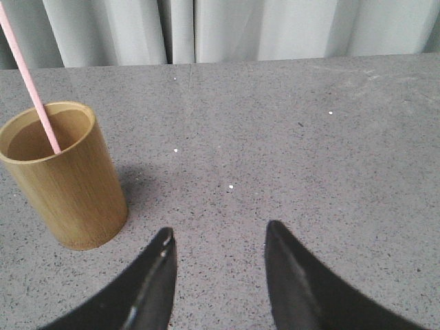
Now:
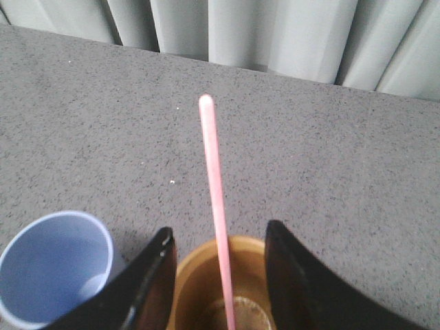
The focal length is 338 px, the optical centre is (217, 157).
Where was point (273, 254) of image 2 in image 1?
on the gripper
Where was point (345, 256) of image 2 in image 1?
[174, 155]
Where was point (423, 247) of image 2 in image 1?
[228, 138]
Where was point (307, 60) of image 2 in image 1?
[138, 49]
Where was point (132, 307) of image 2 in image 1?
on the gripper
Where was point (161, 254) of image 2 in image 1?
on the gripper
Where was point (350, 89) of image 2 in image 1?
[176, 64]
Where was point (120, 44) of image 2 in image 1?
out of view
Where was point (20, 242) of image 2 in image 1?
out of view
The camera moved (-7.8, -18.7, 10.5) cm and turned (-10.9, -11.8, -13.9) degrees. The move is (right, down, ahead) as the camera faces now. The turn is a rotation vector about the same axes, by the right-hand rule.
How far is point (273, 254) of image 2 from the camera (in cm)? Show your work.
In image 1: it moves with the camera, so can't triangulate
Estimated depth: about 9.8 cm
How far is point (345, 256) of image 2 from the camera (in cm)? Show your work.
In image 1: (174, 155)
Lens distortion: small
With the camera's turn undone = (174, 155) rotated by (10.9, 11.8, 13.9) degrees = (253, 88)
Shift in y = 88 - 256 = -168 px
Pixels from centre = 88 - 157 = -69 px
Depth = (focal length * move down - pixels from centre * move ahead) / shift = (338 * (-18.7) - (-69) * 10.5) / (-168) = (-6320.6 - (-724.5)) / (-168) = -5596.1 / (-168) = 33.3 cm
